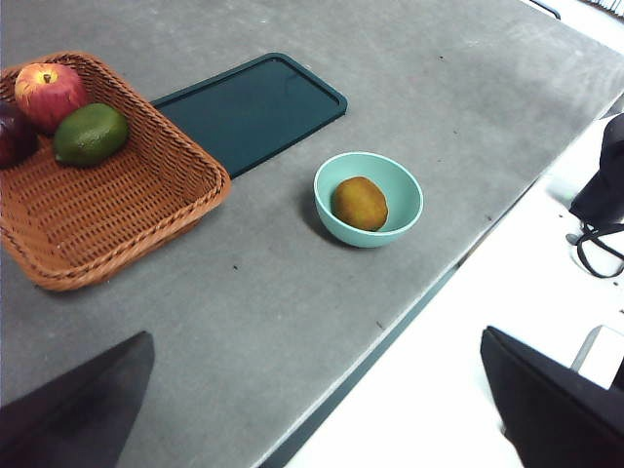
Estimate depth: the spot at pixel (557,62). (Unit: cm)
About 83.1 centimeters.
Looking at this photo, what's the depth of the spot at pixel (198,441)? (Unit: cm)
About 35.4 centimeters.
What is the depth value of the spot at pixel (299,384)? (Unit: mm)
About 394 millimeters.
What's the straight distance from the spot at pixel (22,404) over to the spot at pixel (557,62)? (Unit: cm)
About 96.6 centimeters.
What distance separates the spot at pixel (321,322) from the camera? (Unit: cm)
About 43.4 centimeters.
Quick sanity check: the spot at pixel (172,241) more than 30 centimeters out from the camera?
Yep.
